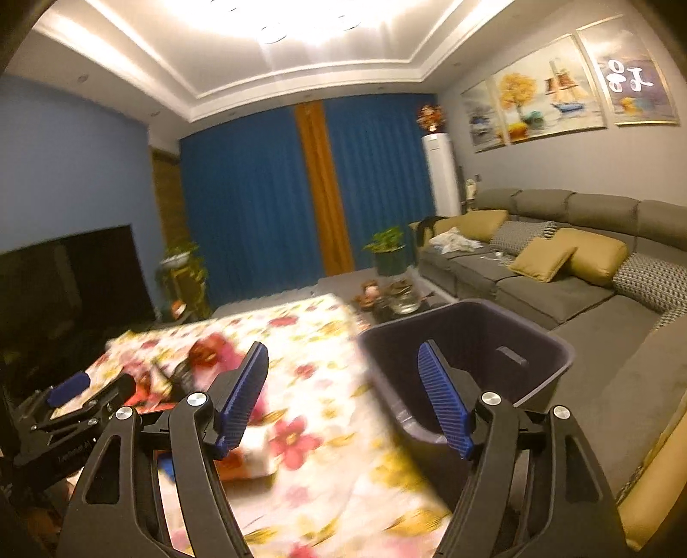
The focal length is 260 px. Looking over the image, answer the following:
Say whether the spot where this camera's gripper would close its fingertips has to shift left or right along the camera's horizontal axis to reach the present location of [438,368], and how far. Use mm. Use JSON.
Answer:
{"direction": "right", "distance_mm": 35}

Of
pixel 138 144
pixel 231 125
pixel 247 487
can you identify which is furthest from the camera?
pixel 231 125

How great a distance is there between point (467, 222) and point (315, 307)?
2.48 metres

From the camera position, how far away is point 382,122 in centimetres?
310.6

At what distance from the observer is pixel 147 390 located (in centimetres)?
37.3

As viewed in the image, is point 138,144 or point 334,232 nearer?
point 138,144

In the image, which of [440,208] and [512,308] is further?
[440,208]

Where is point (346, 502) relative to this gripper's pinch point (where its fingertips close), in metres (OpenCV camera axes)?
(0.003, 0.165, 0.049)

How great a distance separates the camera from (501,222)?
2170mm

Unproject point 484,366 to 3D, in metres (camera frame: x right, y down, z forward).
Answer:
(0.246, 0.148, 0.394)

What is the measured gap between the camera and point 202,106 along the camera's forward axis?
2.39m

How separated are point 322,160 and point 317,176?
232mm

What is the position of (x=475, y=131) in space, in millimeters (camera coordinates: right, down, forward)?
(1607, -1796, 2544)

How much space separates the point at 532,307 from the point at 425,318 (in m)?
1.17

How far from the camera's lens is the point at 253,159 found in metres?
3.05

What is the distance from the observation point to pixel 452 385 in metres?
0.08

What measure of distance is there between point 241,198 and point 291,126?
1.16 m

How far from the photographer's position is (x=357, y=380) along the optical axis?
364 millimetres

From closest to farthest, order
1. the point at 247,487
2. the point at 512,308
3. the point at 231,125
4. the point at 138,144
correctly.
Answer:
the point at 247,487
the point at 512,308
the point at 138,144
the point at 231,125

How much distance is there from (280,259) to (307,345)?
3.00 m

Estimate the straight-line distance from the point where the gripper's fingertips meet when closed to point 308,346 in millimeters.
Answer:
383

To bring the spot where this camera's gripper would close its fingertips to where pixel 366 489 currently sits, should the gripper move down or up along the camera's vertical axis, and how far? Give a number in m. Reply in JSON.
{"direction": "down", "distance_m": 0.157}

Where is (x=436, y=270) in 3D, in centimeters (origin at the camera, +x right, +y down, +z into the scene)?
(92.7, -10.3, 248.2)

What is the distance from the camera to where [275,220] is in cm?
327.4

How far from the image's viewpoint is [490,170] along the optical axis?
254.8cm

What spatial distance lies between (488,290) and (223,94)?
339.2cm

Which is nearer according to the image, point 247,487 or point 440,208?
point 247,487
